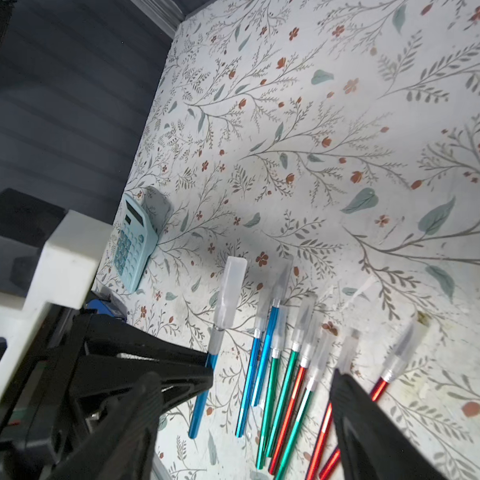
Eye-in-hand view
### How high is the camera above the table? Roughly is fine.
The lens's height over the table is 24cm.

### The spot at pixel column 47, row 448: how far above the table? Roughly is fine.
The spot at pixel column 47, row 448 is 19cm above the table.

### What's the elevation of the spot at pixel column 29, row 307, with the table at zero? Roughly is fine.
The spot at pixel column 29, row 307 is 21cm above the table.

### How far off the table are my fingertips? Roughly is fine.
The fingertips are 16cm off the table.

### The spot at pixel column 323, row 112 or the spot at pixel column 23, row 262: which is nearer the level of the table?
Of the spot at pixel column 323, row 112 and the spot at pixel column 23, row 262, the spot at pixel column 323, row 112 is lower.

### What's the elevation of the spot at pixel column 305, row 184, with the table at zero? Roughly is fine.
Measured up from the table, the spot at pixel column 305, row 184 is at 0cm.

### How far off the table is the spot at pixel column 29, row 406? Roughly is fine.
Relative to the table, the height of the spot at pixel column 29, row 406 is 20cm.

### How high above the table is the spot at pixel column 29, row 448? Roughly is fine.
Relative to the table, the height of the spot at pixel column 29, row 448 is 20cm.

